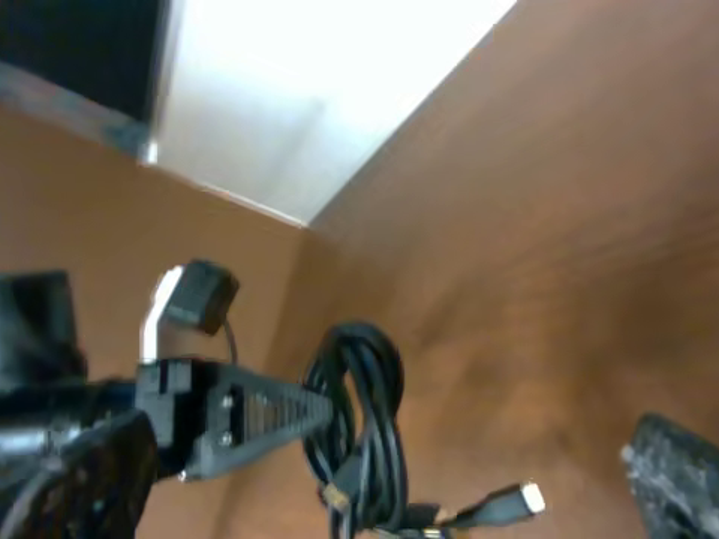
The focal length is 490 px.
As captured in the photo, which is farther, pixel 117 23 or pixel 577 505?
pixel 117 23

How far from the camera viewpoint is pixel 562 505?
0.868ft

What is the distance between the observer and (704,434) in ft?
0.685

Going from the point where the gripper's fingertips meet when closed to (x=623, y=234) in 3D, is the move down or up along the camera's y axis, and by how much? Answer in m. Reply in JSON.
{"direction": "up", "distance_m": 0.057}

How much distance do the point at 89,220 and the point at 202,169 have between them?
245mm

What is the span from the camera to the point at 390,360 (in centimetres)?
24.8

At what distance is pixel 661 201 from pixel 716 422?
0.433ft

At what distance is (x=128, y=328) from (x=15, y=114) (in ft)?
1.613

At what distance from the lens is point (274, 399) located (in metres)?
0.304

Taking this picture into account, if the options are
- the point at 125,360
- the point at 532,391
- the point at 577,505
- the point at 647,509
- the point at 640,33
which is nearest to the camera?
the point at 647,509

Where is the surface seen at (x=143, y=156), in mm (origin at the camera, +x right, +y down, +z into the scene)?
(-469, -247, 1089)

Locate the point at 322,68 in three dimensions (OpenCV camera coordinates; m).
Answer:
(-0.055, -0.308, 0.747)

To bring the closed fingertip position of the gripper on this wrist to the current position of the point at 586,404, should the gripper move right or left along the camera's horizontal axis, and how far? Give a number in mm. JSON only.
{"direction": "right", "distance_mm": 126}

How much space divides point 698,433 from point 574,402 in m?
0.076

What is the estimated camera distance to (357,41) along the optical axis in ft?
2.252

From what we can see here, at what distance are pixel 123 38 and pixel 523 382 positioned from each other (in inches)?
33.48

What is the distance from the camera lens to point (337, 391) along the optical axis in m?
0.305

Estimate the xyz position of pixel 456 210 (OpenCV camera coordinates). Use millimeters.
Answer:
(103, -63, 511)

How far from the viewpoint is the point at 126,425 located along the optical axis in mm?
90

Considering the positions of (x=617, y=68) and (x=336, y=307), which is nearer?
(x=617, y=68)

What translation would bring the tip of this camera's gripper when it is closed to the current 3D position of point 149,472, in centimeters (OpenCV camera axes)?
(-4.7, 0.5, 0.2)

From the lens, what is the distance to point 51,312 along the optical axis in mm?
294

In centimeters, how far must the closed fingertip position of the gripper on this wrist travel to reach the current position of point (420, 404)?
35.7

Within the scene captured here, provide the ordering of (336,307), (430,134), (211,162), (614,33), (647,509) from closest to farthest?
(647,509)
(614,33)
(430,134)
(336,307)
(211,162)

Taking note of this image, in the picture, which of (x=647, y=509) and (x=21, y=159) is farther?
(x=21, y=159)

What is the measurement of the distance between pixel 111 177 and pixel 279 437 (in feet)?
3.066

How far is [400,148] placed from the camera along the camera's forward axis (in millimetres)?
759
